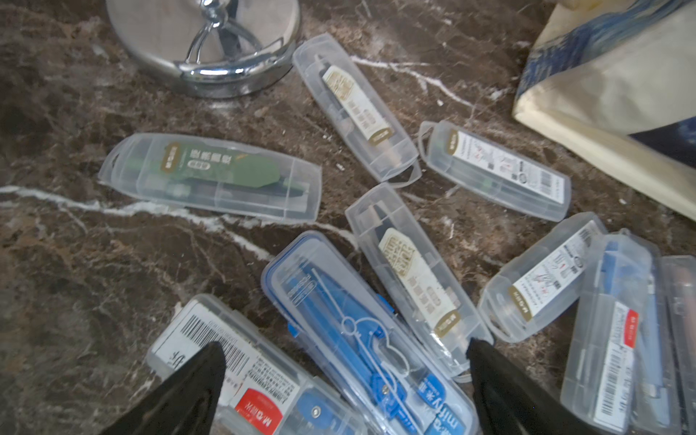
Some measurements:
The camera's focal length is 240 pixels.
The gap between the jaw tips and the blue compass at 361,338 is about 5.9 centimetres.
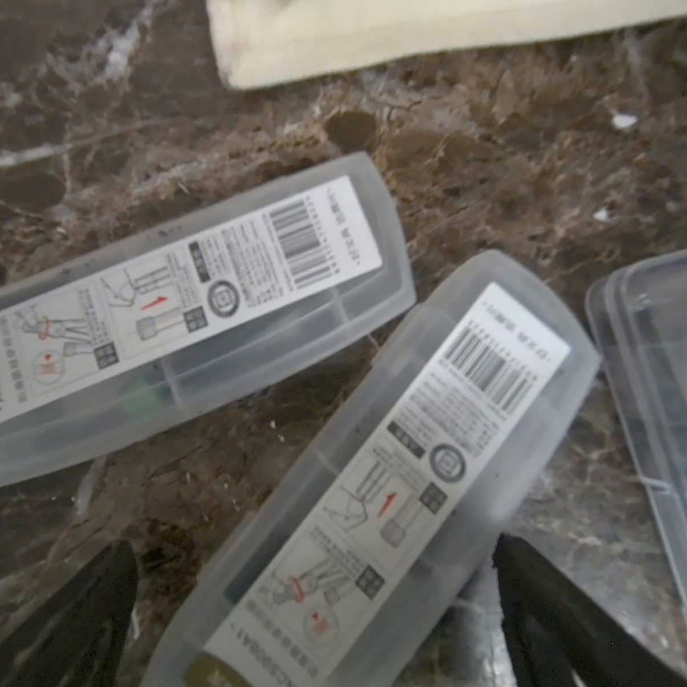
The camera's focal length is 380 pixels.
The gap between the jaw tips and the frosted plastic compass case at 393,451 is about 3.2 centimetres.
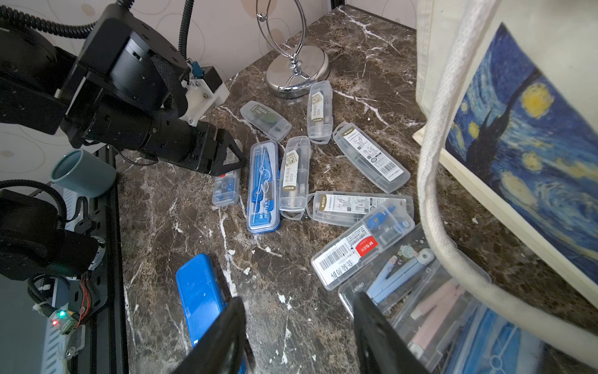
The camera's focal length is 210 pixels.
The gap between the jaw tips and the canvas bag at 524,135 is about 19.4 centimetres.
